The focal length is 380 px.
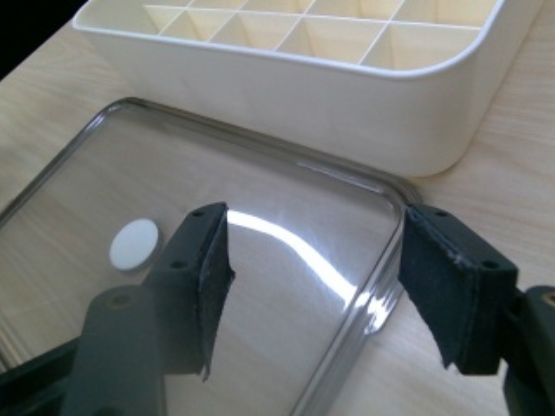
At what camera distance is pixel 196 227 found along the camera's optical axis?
0.292 feet

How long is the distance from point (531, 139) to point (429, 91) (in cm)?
8.7

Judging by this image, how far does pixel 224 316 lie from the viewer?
194mm

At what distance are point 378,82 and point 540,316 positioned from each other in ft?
0.356

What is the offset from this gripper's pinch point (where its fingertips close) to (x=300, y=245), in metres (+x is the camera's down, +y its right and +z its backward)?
(0.013, 0.002, -0.089)

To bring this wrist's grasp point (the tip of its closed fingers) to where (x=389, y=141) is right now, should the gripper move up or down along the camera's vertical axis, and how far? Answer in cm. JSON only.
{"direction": "up", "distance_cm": 3.8}

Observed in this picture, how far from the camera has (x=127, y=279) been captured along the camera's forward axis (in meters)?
0.228

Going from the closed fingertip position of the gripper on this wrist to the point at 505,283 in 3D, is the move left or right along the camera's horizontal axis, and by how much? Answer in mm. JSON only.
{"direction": "right", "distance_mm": 32}

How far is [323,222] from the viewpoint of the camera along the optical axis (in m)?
0.205

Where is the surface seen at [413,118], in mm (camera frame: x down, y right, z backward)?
(-38, 58, -159)

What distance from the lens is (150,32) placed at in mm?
326

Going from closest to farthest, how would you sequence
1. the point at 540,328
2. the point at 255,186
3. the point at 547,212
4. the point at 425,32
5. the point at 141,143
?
the point at 540,328 → the point at 547,212 → the point at 425,32 → the point at 255,186 → the point at 141,143

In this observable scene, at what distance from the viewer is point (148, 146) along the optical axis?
29.4cm

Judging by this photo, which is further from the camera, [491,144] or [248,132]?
[248,132]

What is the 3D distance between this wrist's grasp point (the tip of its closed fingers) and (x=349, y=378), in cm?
8.3

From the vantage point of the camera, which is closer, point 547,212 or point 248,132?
point 547,212

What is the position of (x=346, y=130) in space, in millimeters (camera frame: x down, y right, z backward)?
(-39, 35, -191)

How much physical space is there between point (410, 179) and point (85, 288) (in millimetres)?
205

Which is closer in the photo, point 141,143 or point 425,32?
point 425,32

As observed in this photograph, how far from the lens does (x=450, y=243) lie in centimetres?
7.9

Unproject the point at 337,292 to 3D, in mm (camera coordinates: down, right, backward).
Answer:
(40, 29, -181)

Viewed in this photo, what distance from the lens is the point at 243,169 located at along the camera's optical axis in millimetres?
246

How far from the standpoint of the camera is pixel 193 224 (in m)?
0.091

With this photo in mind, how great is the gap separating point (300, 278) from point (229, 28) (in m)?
0.182

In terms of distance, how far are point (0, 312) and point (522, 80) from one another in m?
0.357

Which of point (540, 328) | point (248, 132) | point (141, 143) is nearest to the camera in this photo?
point (540, 328)

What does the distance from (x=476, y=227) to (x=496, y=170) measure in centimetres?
3.5
